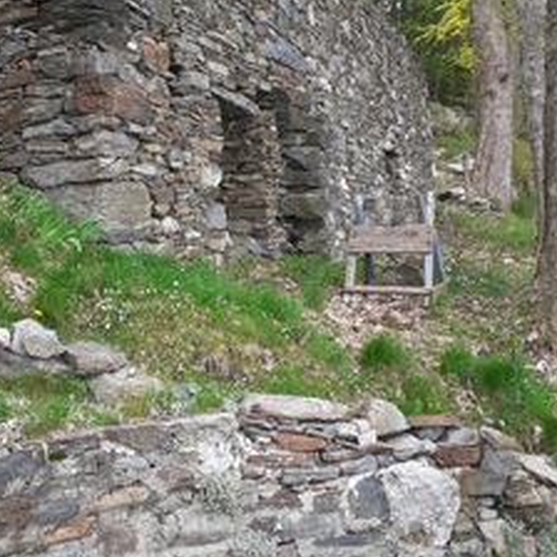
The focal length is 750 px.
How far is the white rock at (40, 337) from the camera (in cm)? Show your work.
Opposite edges: (11, 330), (64, 349)
Actual size ≈ 31.0 cm
Size in the image = sqrt((64 - 11)^2 + (349 - 330)^2) = 56 px
Depth = focal length * actual size / size in the image = 750 * 31.0 / 56 = 415.2 cm
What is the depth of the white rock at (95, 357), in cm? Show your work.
Opposite edges: (64, 358), (126, 358)
Actual size ≈ 33.9 cm
Size in the image = 126 - 64 = 62 px
Depth = focal length * actual size / size in the image = 750 * 33.9 / 62 = 410.1 cm
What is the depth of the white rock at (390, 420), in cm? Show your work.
Opposite edges: (367, 418), (406, 418)
Actual size ≈ 22.5 cm
Size in the image = 406 - 367 = 39 px
Depth = focal length * actual size / size in the image = 750 * 22.5 / 39 = 432.7 cm
